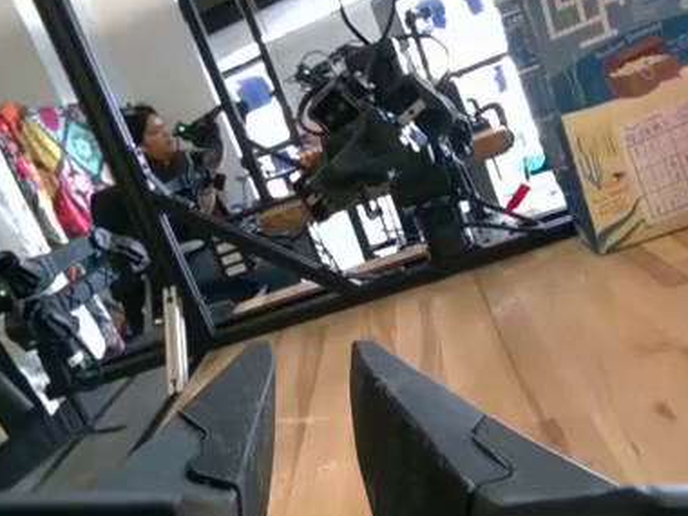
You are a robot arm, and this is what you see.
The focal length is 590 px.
Question: Which of point [583, 310] and point [668, 410] is the camera farther from?
Answer: point [583, 310]

Question: Work out whether point [194, 75] or point [533, 272] is the more distant one.
Answer: point [194, 75]

Question: Which lies at a shorter distance from the camera: point [143, 375] or point [589, 368]?
Answer: point [589, 368]

Question: What's the camera depth reading for point [553, 292]?
Answer: 23.4 inches

Question: Now find how far point [668, 410] is from point [553, 292].
Answer: 8.8 inches

